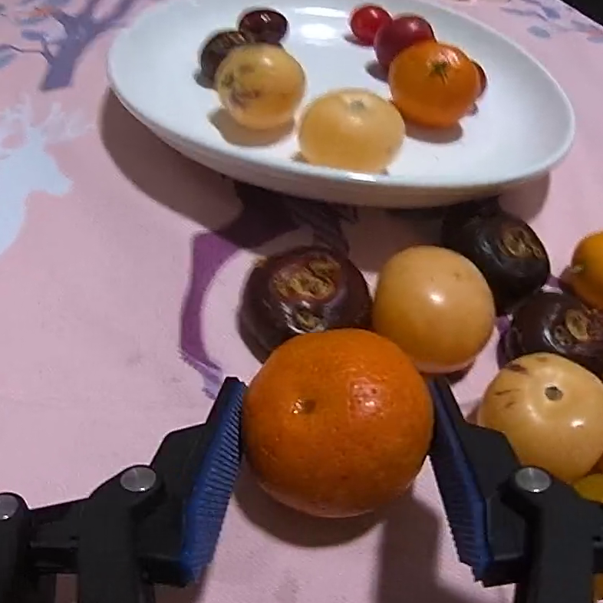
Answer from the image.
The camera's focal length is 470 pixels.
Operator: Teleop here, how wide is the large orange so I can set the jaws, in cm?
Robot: Approx. 4.4 centimeters.
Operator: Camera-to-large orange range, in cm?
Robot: Approx. 9.5 centimeters.
